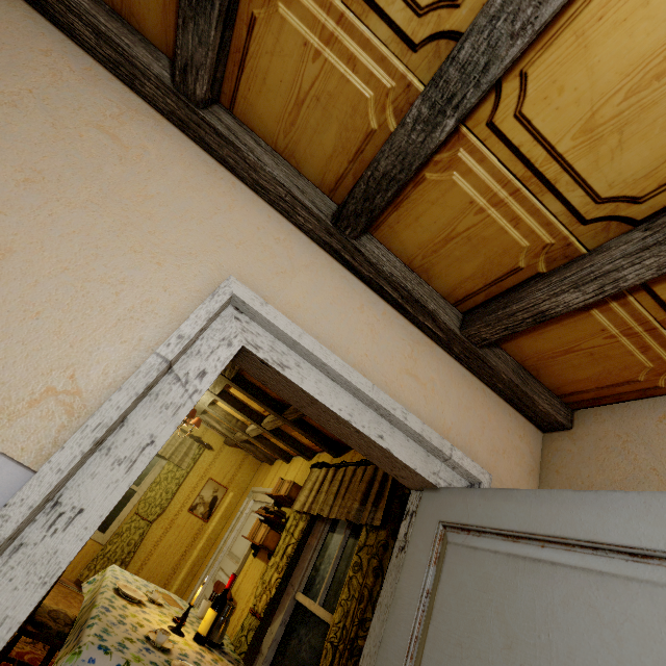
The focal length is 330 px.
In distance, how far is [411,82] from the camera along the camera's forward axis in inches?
44.6

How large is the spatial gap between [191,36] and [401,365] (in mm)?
1581

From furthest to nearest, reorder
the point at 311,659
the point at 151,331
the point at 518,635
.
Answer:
the point at 311,659, the point at 151,331, the point at 518,635

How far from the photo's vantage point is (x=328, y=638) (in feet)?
6.94

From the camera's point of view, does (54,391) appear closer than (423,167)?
Yes

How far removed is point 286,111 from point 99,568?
6.73 m

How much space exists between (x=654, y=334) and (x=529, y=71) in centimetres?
117

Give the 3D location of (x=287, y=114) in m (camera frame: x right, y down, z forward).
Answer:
(-0.19, -0.92, 1.40)

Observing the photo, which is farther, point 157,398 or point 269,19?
point 269,19

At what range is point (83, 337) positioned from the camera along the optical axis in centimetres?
107

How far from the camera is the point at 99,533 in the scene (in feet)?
17.4

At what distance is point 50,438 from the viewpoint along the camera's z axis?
0.94 meters

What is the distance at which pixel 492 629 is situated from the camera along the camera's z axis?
38.2 inches

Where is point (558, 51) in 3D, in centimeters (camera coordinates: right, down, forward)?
(63, -79, 93)

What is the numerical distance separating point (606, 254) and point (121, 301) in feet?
5.65

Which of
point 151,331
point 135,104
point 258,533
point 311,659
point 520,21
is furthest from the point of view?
point 258,533

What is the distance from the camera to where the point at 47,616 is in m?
2.35

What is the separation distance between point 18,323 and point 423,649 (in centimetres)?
165

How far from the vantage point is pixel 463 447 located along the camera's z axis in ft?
5.43

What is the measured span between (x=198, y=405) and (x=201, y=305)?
4.56 meters

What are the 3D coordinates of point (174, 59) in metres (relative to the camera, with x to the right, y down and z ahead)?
(-0.69, -1.18, 1.44)

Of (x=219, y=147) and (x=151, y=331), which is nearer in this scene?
(x=151, y=331)

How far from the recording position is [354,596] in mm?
2182
